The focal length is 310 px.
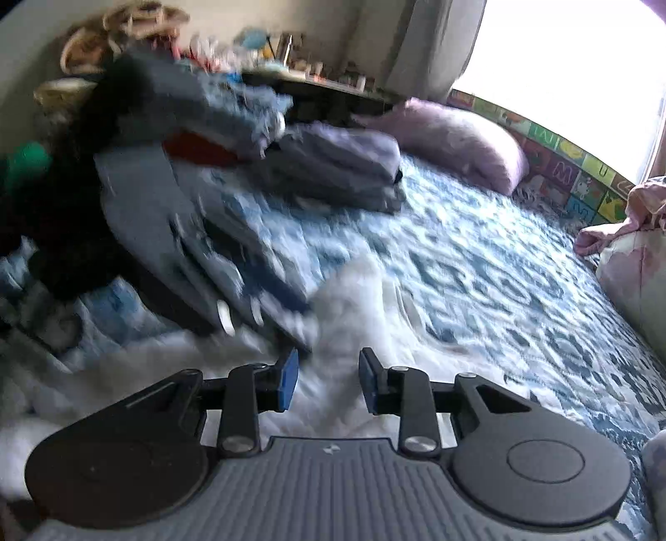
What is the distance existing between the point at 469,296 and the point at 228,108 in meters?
0.454

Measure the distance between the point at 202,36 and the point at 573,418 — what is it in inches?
69.11

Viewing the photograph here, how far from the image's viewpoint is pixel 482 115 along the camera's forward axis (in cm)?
137.1

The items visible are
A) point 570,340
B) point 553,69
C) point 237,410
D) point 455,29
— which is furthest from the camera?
point 455,29

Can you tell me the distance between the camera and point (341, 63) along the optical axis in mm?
1891

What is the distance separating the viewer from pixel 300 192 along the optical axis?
453mm

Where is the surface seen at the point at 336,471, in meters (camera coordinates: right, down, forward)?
(0.002, 0.035, 0.049)

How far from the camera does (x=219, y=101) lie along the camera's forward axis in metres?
0.429

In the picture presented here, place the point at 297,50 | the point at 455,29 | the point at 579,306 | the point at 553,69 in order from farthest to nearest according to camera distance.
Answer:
the point at 297,50, the point at 455,29, the point at 553,69, the point at 579,306

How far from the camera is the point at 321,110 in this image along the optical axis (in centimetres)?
175.3

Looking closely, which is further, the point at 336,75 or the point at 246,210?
the point at 336,75

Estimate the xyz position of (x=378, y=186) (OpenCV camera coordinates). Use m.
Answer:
(0.074, -0.138, 0.440)

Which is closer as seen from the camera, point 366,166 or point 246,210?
point 246,210

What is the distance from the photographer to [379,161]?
0.425 meters

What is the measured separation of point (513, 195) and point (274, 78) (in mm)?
1197

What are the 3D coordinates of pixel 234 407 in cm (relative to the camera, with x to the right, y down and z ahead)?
(-2.3, 3.1, 6.8)

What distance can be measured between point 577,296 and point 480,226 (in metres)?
0.268

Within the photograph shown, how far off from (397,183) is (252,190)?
22.4 cm

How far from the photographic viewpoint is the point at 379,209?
0.483 metres

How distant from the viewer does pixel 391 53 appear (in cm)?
153.1

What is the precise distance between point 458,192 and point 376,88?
1.220 meters

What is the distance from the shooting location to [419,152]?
1145 mm

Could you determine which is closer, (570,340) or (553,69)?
(570,340)
